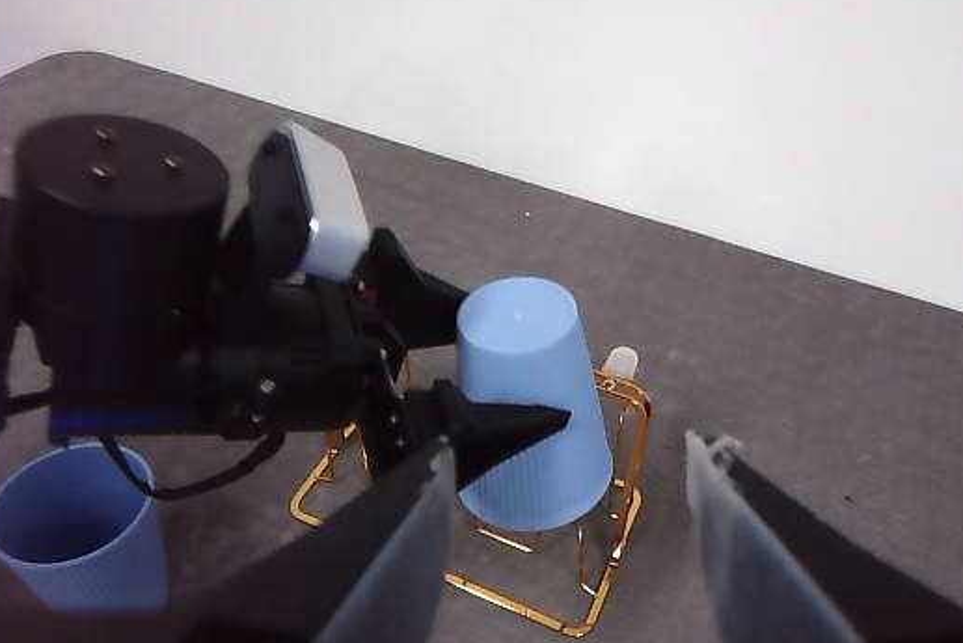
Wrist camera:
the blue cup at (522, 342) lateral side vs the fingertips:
left
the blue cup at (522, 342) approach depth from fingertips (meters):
0.220
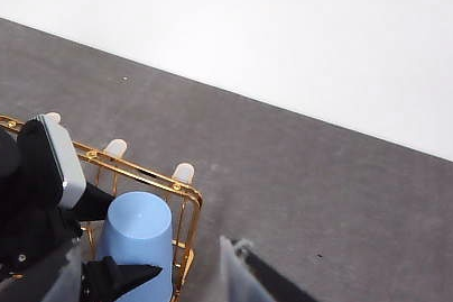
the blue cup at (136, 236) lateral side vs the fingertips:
left
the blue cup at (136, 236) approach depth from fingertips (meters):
0.216
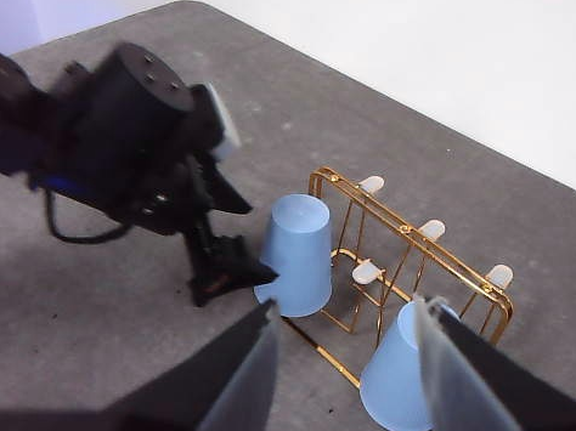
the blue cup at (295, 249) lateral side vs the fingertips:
left
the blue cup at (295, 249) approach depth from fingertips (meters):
0.353
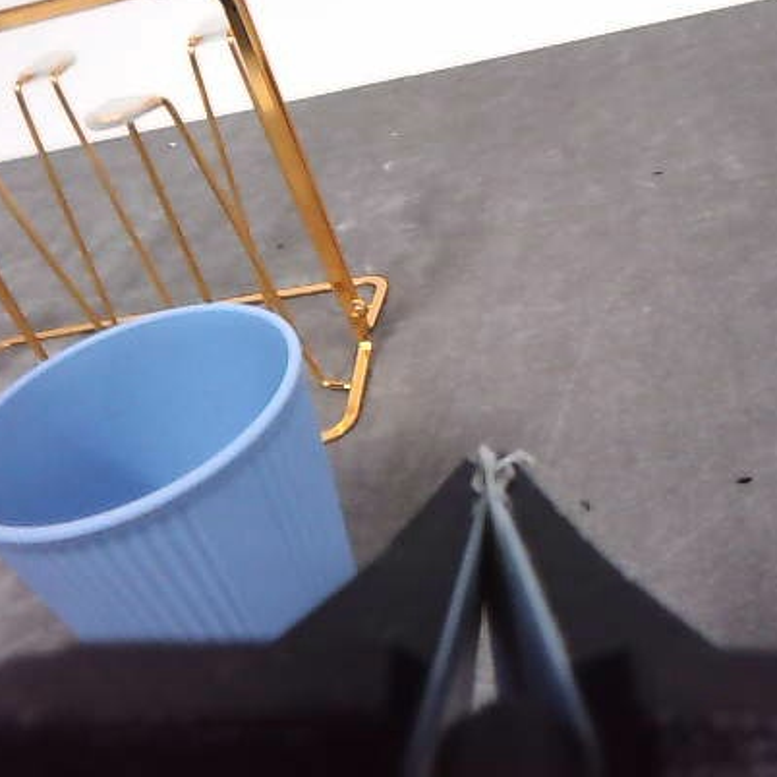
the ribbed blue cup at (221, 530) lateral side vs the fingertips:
left
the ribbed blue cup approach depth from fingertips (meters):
0.055
